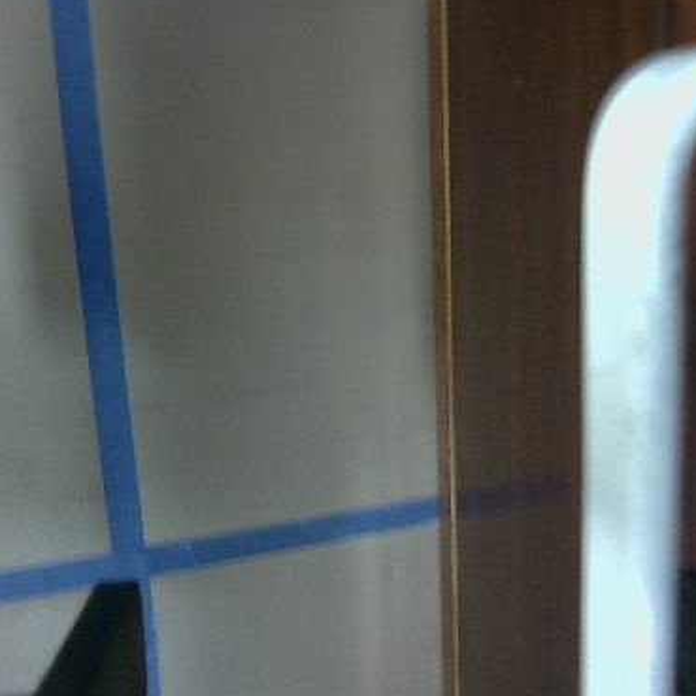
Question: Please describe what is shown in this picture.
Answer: The picture shows a pale grey surface marked with crossing strips of tape, beside a dark brown wooden panel and a blurry white object with a rounded end.

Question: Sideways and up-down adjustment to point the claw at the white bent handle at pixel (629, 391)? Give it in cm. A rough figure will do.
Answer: To aim the arm at the white bent handle at pixel (629, 391), jog it 3cm to the right and 5cm up.

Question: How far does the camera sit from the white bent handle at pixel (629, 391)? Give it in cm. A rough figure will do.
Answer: From where the picture was taken, the white bent handle at pixel (629, 391) is about 12cm away.

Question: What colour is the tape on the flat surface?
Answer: The tape is blue.

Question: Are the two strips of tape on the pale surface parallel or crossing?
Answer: Crossing each other

